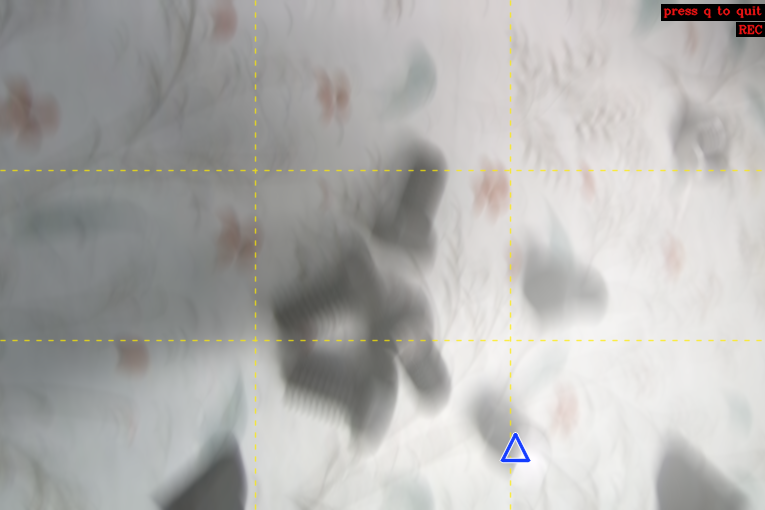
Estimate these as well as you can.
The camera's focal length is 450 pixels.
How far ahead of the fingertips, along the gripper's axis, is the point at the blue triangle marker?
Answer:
Around 0.046 meters
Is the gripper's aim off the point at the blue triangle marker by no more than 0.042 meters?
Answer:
No
